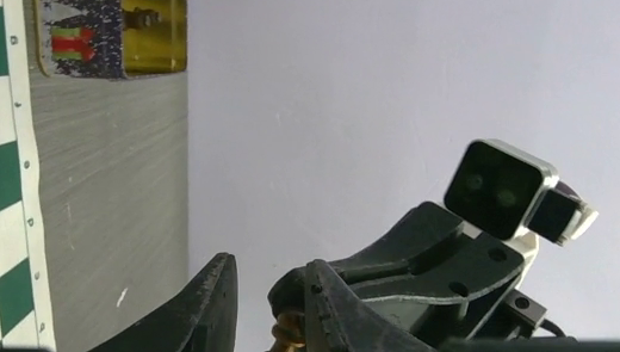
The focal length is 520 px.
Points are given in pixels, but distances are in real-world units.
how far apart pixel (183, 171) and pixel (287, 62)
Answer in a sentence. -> A string stretched from pixel (183, 171) to pixel (287, 62) would measure 21.3 cm.
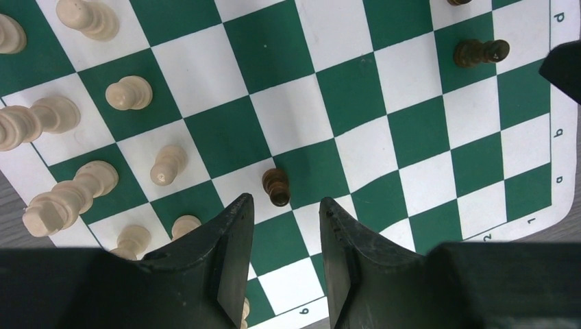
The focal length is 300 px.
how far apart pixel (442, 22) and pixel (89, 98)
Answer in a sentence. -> A string stretched from pixel (442, 22) to pixel (89, 98) would measure 19.2 cm.
